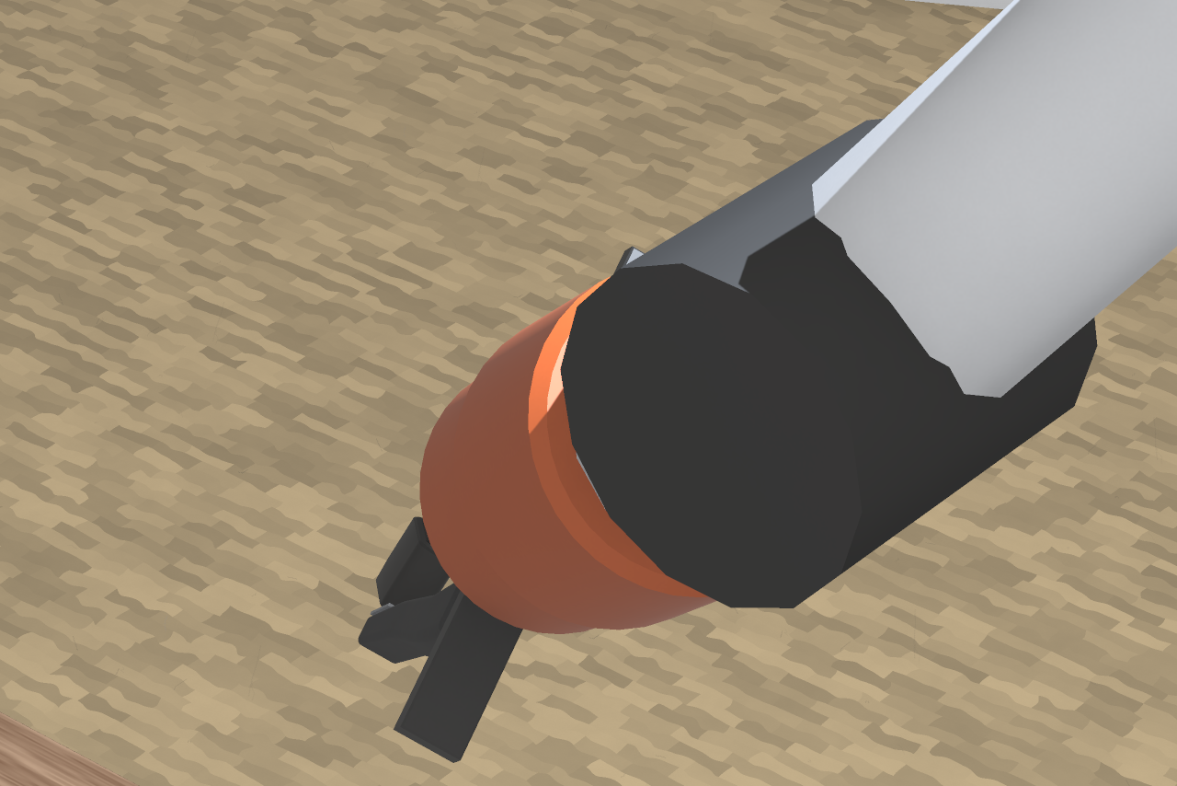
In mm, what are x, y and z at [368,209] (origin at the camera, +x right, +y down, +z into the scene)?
(-179, -149, 3345)

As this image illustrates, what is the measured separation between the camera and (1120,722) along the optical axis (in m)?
2.78

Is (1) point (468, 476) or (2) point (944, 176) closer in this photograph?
(2) point (944, 176)

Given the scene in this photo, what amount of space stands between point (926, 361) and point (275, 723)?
6.674ft

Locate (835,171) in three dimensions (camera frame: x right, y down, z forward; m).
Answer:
(0.046, -0.041, 0.770)

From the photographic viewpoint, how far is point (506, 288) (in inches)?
127.76

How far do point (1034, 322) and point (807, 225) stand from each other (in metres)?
0.05

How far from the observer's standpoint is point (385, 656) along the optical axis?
1.01m

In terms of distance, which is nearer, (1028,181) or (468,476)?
(1028,181)

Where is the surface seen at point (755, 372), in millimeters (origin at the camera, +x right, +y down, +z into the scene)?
(30, -4, 749)

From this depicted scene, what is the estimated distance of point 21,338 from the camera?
3.16 meters

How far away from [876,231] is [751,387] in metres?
0.04

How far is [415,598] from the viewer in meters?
1.00

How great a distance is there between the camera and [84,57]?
3555 millimetres

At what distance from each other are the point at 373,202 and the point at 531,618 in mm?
2458

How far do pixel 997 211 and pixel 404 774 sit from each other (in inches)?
78.87

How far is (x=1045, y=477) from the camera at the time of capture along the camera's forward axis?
3.04 meters

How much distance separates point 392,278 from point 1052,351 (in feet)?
8.20

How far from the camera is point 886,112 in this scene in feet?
11.51

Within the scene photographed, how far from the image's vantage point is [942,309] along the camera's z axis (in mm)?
752
